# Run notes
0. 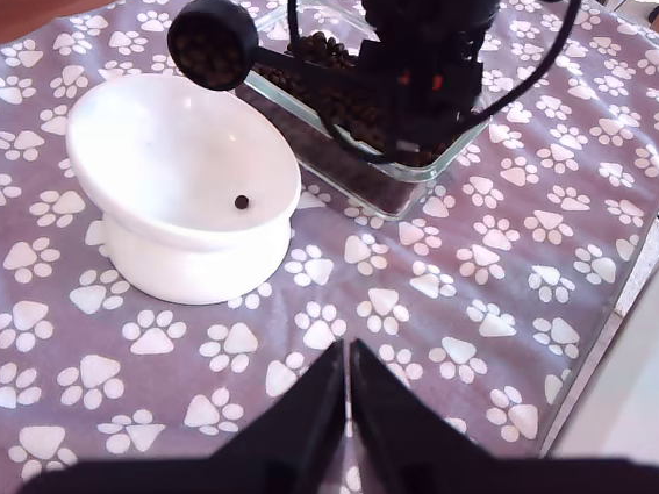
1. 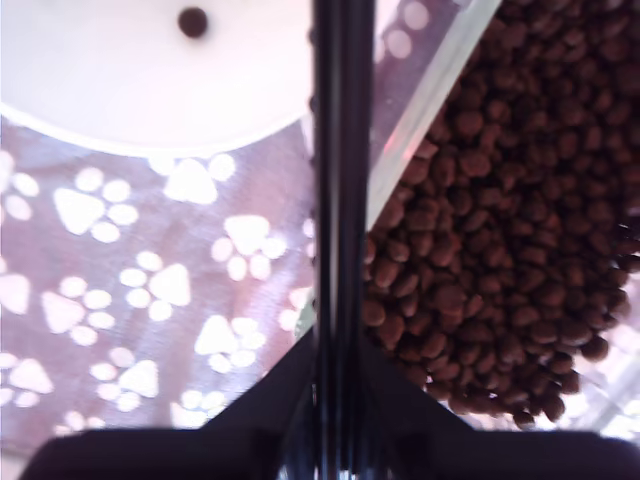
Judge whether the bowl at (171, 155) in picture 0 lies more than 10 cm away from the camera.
yes
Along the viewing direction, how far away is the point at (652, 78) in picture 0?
About 53.5 cm from the camera.
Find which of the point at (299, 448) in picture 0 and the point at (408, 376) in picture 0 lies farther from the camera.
The point at (408, 376) in picture 0, by depth.
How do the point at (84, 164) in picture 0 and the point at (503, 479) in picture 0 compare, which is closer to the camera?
The point at (503, 479) in picture 0, by the look of it.
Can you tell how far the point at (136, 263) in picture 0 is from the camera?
That's 30.6 cm.
